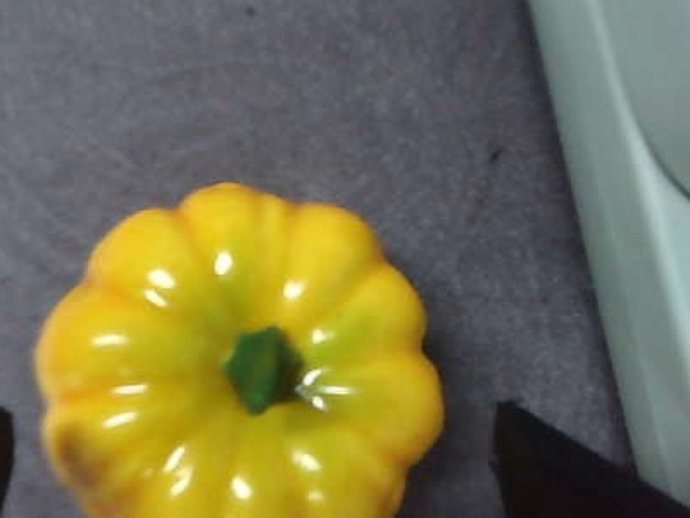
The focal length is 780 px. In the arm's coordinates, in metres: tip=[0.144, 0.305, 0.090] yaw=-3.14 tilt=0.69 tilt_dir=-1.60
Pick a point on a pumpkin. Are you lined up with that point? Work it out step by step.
Pumpkin: pixel (240, 389)
Where the gripper would land if lowered straight down: (255, 439)
Offset right in the picture ≈ -0.003 m
Offset up in the picture ≈ 0.009 m
Picture right, in the arm's axes = (cos(yaw), sin(yaw)) = (cos(-3.14), sin(-3.14)) = (-1.000, -0.002)
Picture up, in the arm's axes = (-sin(yaw), cos(yaw)) = (0.002, -1.000)
Move = offset right × picture right + offset up × picture up = -0.003 × (-1.000, -0.002) + 0.009 × (0.002, -1.000) = (0.003, -0.009) m
New position = tip + move = (0.144, 0.305) + (0.003, -0.009) = (0.147, 0.296) m
Length of the move = √(0.003² + (-0.009)²) = 0.009 m
Lined up (within 0.02 m)? 0.009 < 0.02, so yes
